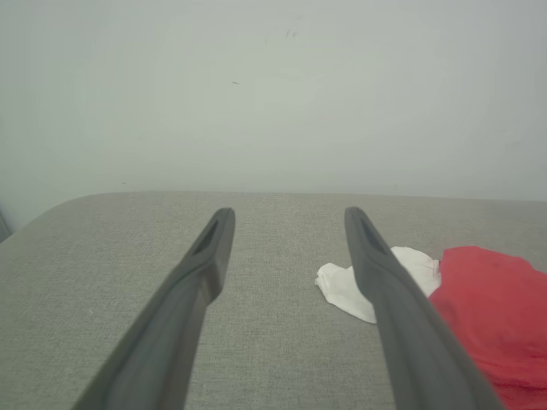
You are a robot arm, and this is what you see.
Find the depth of the spot at (355, 48). I need it in centimetres. Round it. Reply in plain English.
Answer: I'd estimate 51 cm.
The spot at (287, 275) is how far from the camera in centimetres? Round it. Reply in plain English.
Answer: Close to 30 cm.
What's the depth to the spot at (61, 168) in centimetres? Round it. Reply in plain English.
Answer: That's 67 cm.
Estimate the camera's range to the spot at (485, 343). I need it in centimetres. Round it. Reply in plain English.
Answer: Approximately 19 cm.
Determine whether the spot at (515, 244) is positioned at a distance of less than 20 cm from the camera. Return a boolean.
Answer: False
Let me know the depth of the spot at (330, 95). I need it in centimetres. Round it. Reply in plain English.
Answer: It's about 56 cm away.
Please tell me the depth of the spot at (162, 64) as seen from the camera. I need it in centimetres. Round it. Reply in plain English.
Answer: It's 54 cm away.
